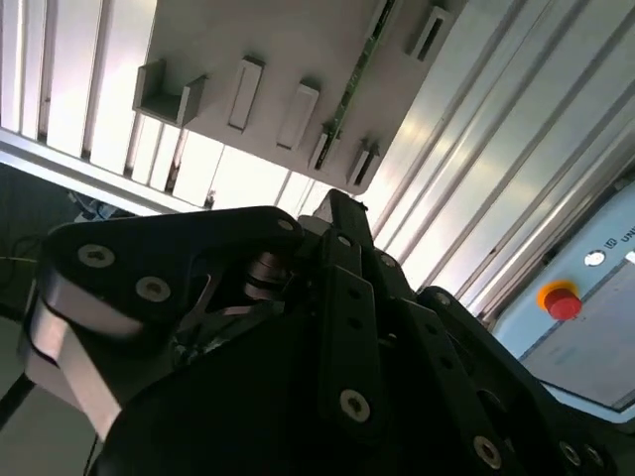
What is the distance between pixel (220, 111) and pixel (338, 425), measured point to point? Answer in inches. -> roughly 12.1 inches
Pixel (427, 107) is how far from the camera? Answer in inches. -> Close to 12.7 inches.
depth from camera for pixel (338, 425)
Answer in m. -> 0.061 metres, roughly.
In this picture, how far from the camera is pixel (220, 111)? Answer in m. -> Around 0.325 metres.
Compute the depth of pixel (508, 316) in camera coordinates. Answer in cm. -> Roughly 39.8 centimetres from the viewpoint.
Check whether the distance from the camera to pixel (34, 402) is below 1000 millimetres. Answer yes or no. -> no
